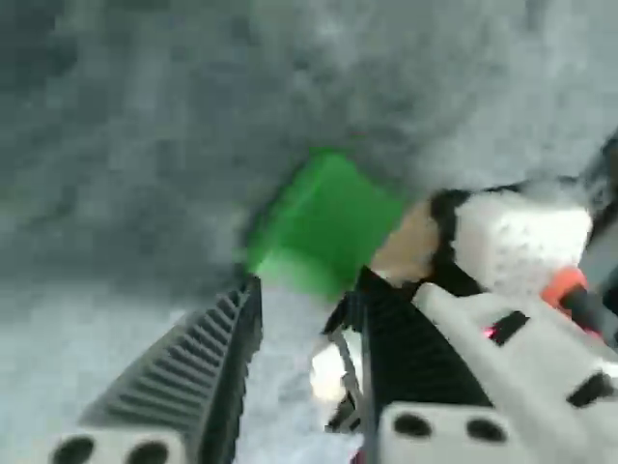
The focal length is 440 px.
Please report the distance between the lens and the spot at x=375, y=306. Give it in centimeters. 11.1
Is the separation between the spot at x=486, y=99 and the camera under 30 cm? Yes.
What's the distance from my viewpoint to the spot at x=407, y=22? Give it in centimeters. 9.7
Guess how far the spot at x=70, y=431 is from the lens. Give it in centimeters. 7.2
From the camera, how far is the spot at x=370, y=372? Give it in centimeters. 9.1
closer to camera: the spot at x=603, y=34 or the spot at x=428, y=327? spot at x=428, y=327
